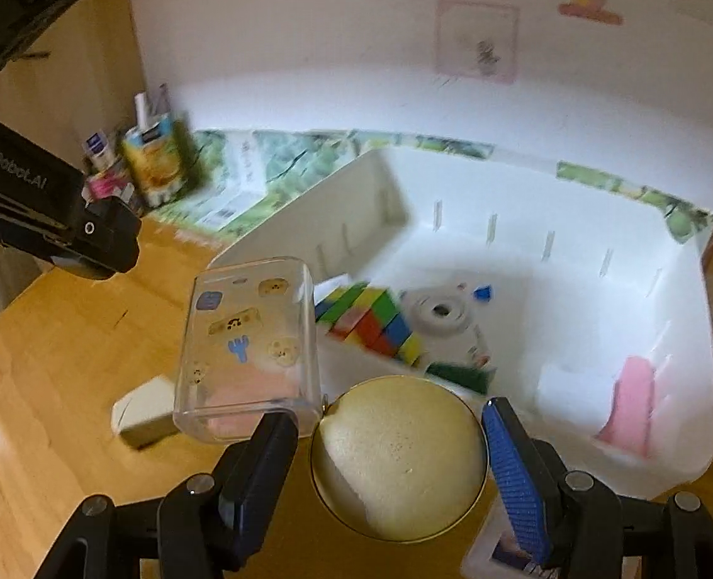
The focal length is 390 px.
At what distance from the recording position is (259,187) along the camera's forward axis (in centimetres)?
53.2

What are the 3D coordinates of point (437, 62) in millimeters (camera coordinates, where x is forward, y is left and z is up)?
(300, -68, 204)

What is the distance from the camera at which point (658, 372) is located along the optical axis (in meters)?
0.213

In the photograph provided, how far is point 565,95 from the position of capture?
0.254 metres

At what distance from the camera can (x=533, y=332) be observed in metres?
0.285

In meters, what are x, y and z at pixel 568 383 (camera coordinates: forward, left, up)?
(0.227, -0.141, -0.063)

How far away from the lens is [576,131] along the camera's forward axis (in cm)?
26.6

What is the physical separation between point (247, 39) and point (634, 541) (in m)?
0.523

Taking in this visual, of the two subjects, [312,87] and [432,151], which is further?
[312,87]

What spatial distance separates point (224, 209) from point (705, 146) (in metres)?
0.557

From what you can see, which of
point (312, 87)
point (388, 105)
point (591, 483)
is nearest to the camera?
point (591, 483)

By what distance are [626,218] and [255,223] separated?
0.412 metres

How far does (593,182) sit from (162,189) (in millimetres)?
583

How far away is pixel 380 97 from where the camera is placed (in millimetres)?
353

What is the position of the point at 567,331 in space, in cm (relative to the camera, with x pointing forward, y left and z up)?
(28.1, -17.0, -3.4)

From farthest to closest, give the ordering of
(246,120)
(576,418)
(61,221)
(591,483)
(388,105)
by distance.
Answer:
(246,120), (388,105), (576,418), (61,221), (591,483)

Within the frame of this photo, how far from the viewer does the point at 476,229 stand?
1.237 feet

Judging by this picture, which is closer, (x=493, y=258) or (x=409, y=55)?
(x=409, y=55)

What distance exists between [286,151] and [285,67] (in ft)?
0.363

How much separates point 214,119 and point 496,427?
0.550 m

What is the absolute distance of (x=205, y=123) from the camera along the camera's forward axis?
1.690 ft

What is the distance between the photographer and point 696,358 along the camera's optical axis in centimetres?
15.7

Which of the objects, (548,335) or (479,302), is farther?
(479,302)
